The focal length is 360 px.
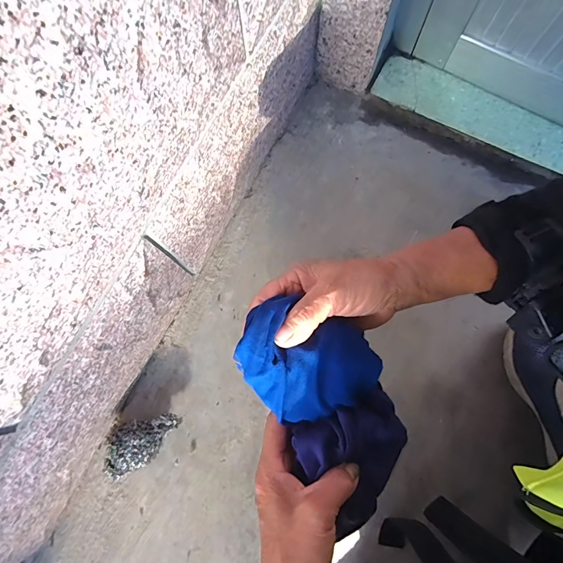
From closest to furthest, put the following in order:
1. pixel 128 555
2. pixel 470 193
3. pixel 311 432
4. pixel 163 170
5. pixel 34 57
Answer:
pixel 34 57 → pixel 311 432 → pixel 163 170 → pixel 128 555 → pixel 470 193

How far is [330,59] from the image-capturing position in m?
0.541

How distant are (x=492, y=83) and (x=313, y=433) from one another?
59.1 centimetres

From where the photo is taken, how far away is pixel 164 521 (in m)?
0.472

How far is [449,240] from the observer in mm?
275

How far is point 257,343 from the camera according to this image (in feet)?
0.780

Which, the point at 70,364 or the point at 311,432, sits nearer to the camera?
the point at 311,432

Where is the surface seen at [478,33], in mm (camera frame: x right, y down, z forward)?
(279, -351, 507)

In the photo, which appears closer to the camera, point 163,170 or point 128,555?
point 163,170

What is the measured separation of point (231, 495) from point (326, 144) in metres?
0.532

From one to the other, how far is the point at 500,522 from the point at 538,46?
628mm

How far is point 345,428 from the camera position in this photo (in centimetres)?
25.0

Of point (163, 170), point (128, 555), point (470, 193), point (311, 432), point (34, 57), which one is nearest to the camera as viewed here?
point (34, 57)

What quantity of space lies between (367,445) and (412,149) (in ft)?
1.595

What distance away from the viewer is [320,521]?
0.221 metres

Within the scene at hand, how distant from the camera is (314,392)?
243 mm

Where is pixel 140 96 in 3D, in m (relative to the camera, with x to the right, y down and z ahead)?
(-0.096, -0.126, 0.244)

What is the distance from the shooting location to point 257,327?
0.240m

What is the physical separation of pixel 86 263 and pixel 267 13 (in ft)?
0.986

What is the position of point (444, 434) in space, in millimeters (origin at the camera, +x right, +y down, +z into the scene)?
(224, 210, 492)

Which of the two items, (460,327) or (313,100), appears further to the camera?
(313,100)

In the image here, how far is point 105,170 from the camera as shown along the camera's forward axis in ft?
0.813
